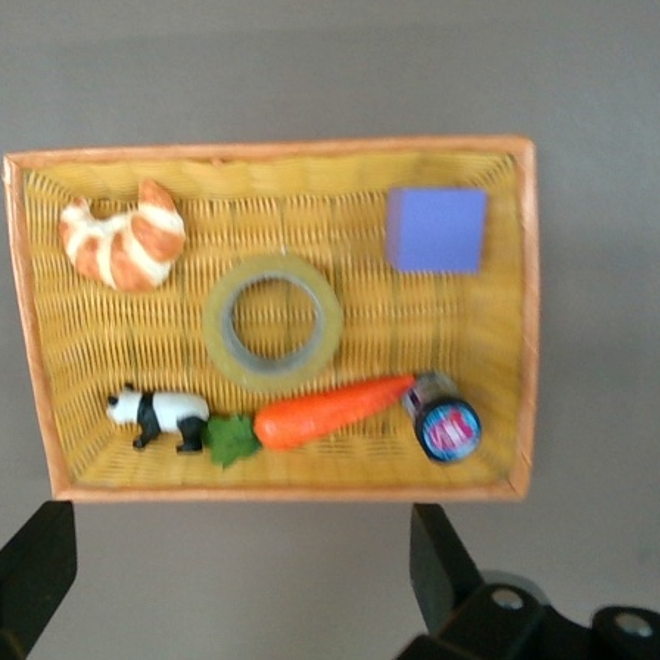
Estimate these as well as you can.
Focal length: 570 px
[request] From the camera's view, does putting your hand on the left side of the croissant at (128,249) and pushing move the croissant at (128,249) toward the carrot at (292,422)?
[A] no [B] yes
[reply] [B] yes
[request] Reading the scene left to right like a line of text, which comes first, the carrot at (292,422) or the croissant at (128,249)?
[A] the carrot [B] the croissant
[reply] [B] the croissant
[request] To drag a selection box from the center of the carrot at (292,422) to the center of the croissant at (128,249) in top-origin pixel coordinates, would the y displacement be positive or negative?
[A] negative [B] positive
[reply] [A] negative
